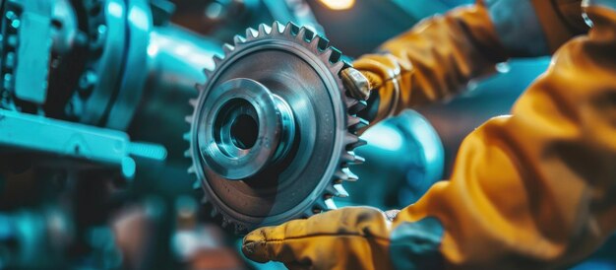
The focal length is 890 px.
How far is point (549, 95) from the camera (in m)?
0.896
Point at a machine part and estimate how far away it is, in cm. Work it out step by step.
Pixel: (274, 128)
Edge pixels: (254, 227), (293, 26)
Size in pixels = √((293 − 254)² + (227 − 26)²) = 205 px
Real size ≈ 24.0 cm
Distance = focal length × real size / size in pixels = 890 × 24.0 / 205 = 104.2 cm
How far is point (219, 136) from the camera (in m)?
1.067
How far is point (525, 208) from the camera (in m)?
0.887
